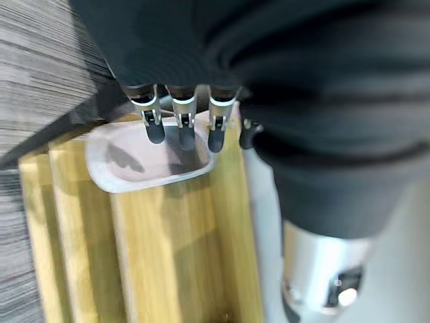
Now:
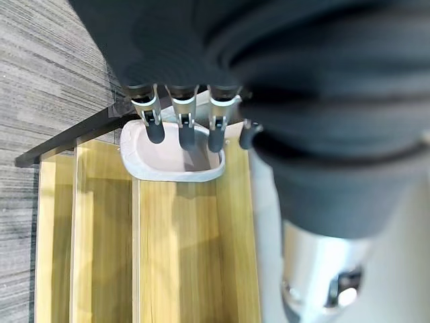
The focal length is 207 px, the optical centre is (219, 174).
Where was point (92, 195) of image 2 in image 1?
[77, 200]
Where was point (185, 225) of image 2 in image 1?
[177, 226]
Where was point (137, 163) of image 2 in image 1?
[110, 177]
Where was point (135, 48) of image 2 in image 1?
on the gripper
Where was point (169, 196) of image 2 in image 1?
[156, 201]
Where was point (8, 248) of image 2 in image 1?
[6, 253]
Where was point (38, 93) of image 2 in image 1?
[3, 84]
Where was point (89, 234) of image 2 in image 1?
[80, 239]
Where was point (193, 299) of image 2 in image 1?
[193, 295]
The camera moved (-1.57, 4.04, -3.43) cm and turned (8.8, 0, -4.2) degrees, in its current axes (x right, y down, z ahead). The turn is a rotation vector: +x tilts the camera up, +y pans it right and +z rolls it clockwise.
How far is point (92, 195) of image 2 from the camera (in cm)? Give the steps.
Same point in image 1: (77, 200)
Lens distortion: small
With the camera's turn undone = (77, 200) rotated by (-8.8, 0, 4.2) degrees = (70, 222)
Parallax in y = 222 − 195 = 27 px
Pixels from centre = 222 − 174 = 48 px
Depth = (focal length × move down − pixels from centre × move ahead) ÷ parallax = (207 × 4.04 − 48 × (-3.43)) ÷ 27 = (836.28 − (-164.64)) ÷ 27 = 1000.92 ÷ 27 = 37.1 cm
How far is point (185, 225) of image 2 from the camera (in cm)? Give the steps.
Same point in image 1: (177, 226)
Lens distortion: small
With the camera's turn undone = (177, 226) rotated by (-8.8, 0, 4.2) degrees = (170, 258)
Parallax in y = 258 − 225 = 33 px
Pixels from centre = 258 − 174 = 84 px
Depth = (focal length × move down − pixels from centre × move ahead) ÷ parallax = (207 × 4.04 − 84 × (-3.43)) ÷ 33 = (836.28 − (-288.12)) ÷ 33 = 1124.4 ÷ 33 = 34.1 cm
